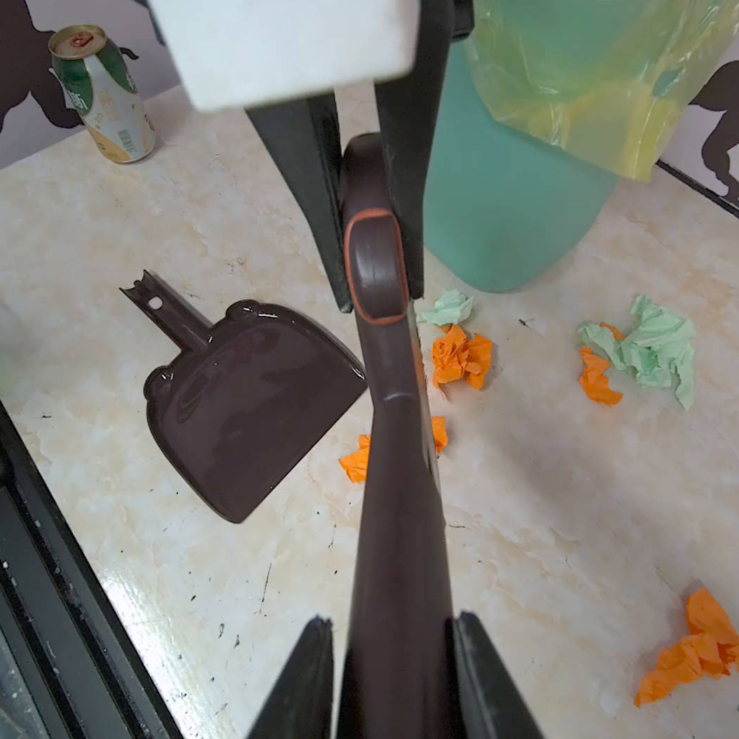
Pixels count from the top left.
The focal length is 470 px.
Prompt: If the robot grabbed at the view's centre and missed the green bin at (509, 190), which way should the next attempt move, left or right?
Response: right

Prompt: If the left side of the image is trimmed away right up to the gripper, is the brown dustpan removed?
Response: yes

